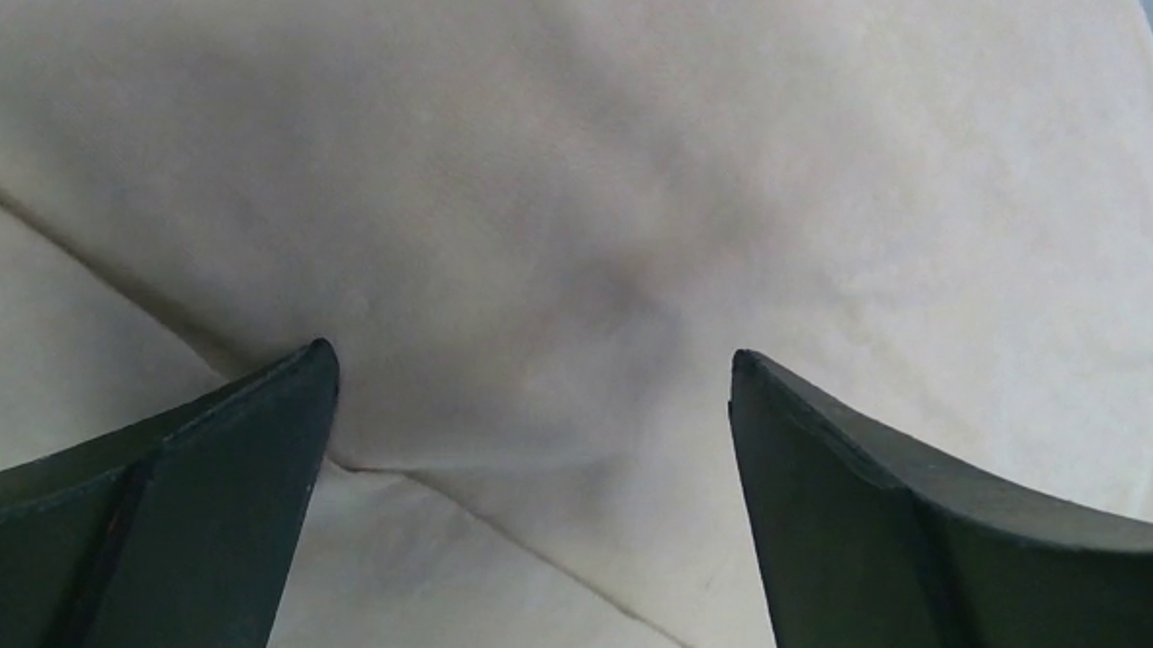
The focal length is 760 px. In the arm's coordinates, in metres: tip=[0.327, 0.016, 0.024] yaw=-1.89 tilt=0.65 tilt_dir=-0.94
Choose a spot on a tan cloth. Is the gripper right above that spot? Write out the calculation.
Tan cloth: at (546, 105)
Going straight down, the gripper lands at: (496, 330)
Error right in the image ~ 0.011 m
Error up in the image ~ 0.048 m
Image right, in the arm's axes = (cos(yaw), sin(yaw)) = (cos(-1.89), sin(-1.89)) = (-0.314, -0.949)
Image up, in the arm's axes = (-sin(yaw), cos(yaw)) = (0.949, -0.314)
Move = error right * image right + error up * image up = 0.011 * (-0.314, -0.949) + 0.048 * (0.949, -0.314) = (0.042, -0.026) m
New position = tip + move = (0.327, 0.016) + (0.042, -0.026) = (0.369, -0.010) m
Length of the move = sqrt(0.042**2 + (-0.026)**2) = 0.049 m
Lined up (within 0.02 m)? 0.049 >= 0.02, so no
